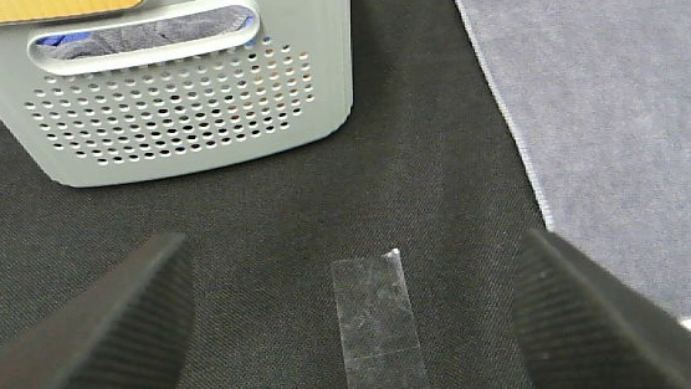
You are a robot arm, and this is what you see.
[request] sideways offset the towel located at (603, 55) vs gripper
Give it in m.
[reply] Right: 0.207m.
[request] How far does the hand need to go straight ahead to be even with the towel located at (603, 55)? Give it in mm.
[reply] 375mm.
